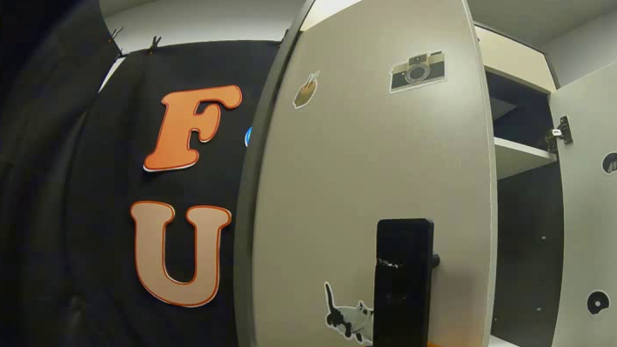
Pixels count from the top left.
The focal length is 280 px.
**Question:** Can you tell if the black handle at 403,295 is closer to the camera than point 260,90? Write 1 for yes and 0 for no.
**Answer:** 1

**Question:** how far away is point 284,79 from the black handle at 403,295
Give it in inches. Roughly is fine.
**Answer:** It's about 11 inches.

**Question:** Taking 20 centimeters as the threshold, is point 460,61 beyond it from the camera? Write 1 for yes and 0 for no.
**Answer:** 0

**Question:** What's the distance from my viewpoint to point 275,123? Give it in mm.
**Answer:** 289 millimeters.

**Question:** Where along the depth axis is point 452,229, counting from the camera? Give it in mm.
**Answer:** I'd estimate 121 millimeters.

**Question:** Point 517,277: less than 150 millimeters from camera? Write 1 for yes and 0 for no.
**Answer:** 0

